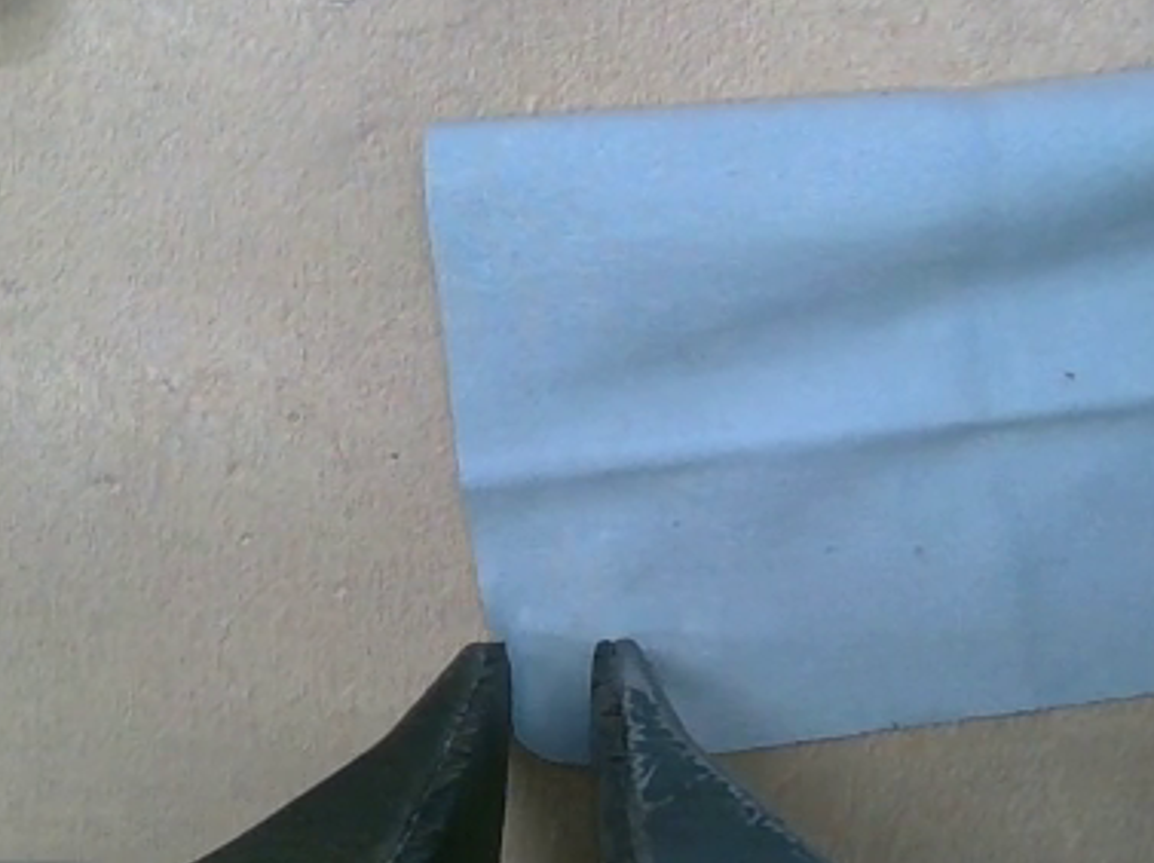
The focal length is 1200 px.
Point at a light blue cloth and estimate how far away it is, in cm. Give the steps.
Location: (922, 405)
Edge pixels: (1000, 89), (1058, 702)
Apparent size = sqrt((1058 - 1000)^2 + (702 - 89)^2) = 616 px
Actual size ≈ 7.6 cm
Depth = focal length * actual size / apparent size = 1200 * 7.6 / 616 = 14.8 cm
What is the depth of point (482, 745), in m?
0.11
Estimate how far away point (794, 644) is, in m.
0.15
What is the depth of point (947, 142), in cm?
14.6
